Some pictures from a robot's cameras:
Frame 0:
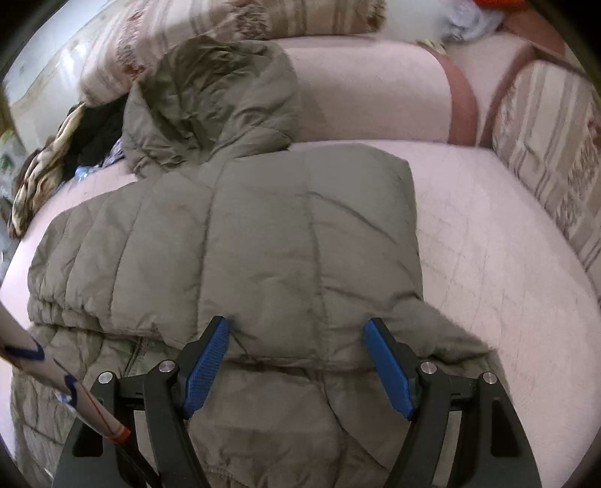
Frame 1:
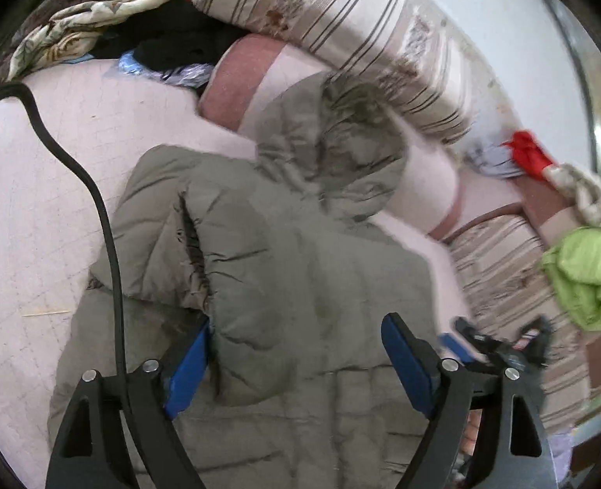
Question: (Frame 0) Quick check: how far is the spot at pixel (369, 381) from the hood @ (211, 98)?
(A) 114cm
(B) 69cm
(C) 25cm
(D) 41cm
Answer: (D) 41cm

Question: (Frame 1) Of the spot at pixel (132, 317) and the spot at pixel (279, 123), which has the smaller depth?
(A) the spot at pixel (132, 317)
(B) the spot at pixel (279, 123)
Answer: (A) the spot at pixel (132, 317)

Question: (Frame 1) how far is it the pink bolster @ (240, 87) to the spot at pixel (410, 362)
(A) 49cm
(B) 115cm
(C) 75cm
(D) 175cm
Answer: (A) 49cm

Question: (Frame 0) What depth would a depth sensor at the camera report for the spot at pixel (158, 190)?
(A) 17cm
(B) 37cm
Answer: (A) 17cm

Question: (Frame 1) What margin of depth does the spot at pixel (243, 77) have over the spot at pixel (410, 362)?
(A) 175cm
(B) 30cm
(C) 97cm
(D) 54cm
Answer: (B) 30cm

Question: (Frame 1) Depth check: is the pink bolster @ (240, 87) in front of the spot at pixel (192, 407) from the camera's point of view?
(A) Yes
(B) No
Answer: (B) No

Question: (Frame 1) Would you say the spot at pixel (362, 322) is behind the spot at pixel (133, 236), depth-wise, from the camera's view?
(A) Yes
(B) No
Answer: (A) Yes

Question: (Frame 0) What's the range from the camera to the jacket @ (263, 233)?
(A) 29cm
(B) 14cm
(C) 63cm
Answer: (B) 14cm

